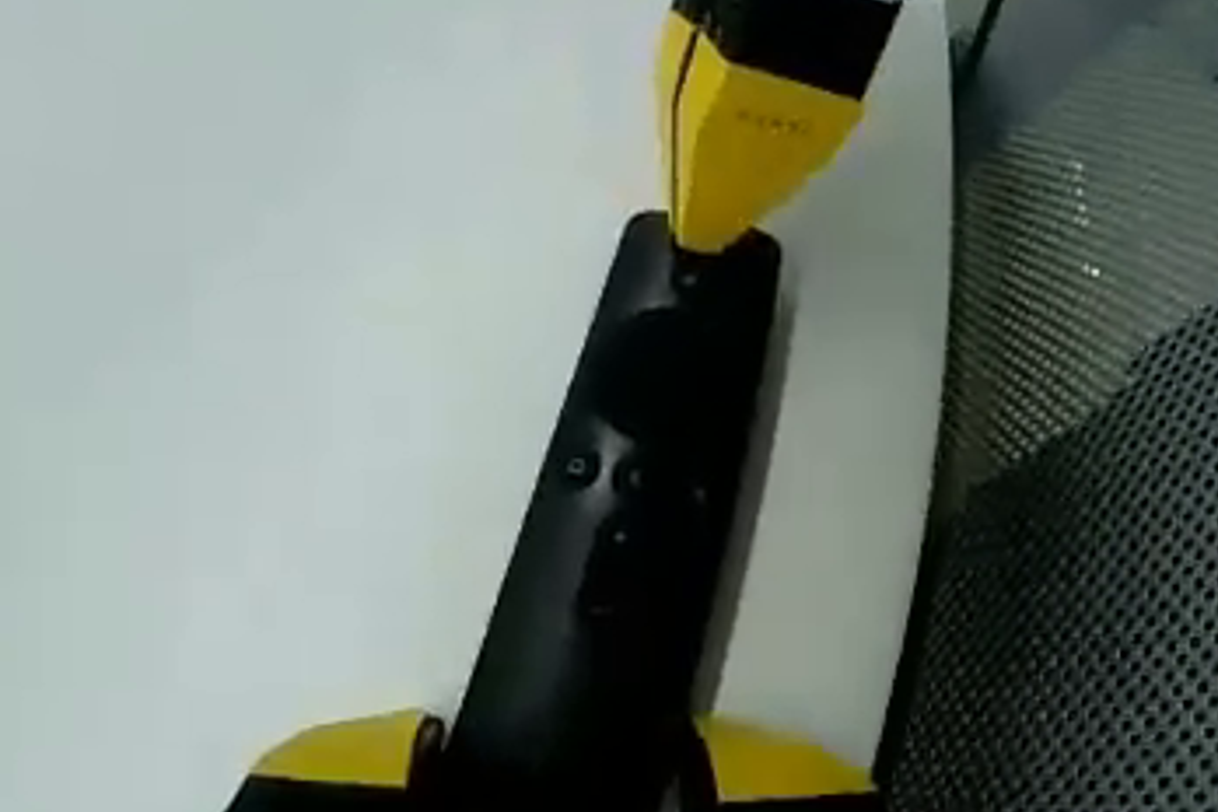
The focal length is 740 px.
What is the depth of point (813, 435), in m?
0.155
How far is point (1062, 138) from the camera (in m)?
0.182
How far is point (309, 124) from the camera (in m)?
0.214
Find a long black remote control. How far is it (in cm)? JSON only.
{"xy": [554, 764], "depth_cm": 10.0}
